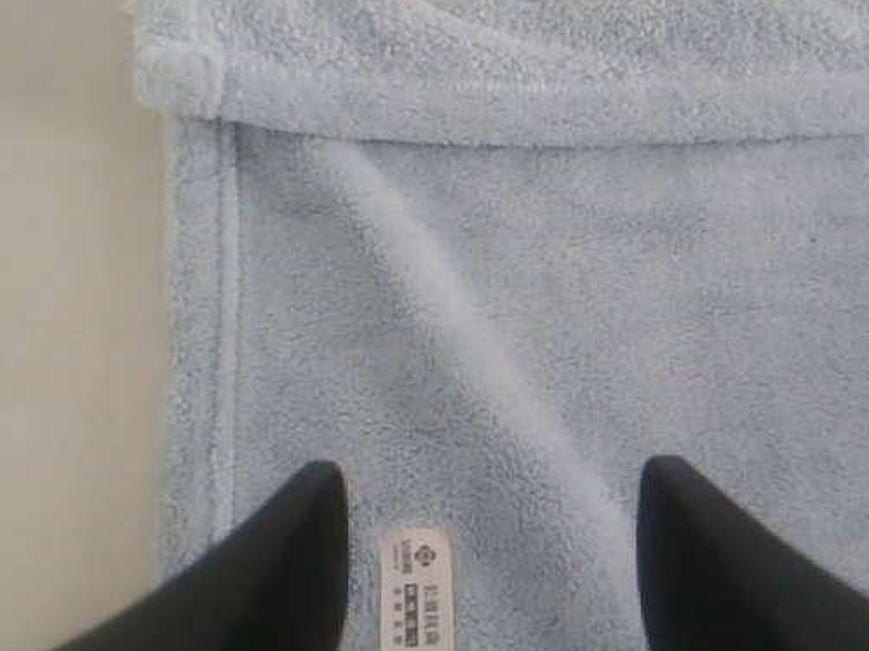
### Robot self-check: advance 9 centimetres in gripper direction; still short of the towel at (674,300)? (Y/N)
Y

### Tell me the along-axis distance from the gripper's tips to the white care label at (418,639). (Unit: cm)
9.5 centimetres

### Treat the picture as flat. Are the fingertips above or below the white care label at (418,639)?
above

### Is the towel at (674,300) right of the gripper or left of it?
right

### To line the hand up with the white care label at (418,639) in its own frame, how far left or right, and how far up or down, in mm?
left: 24 millimetres, down: 95 millimetres

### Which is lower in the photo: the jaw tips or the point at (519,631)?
the point at (519,631)

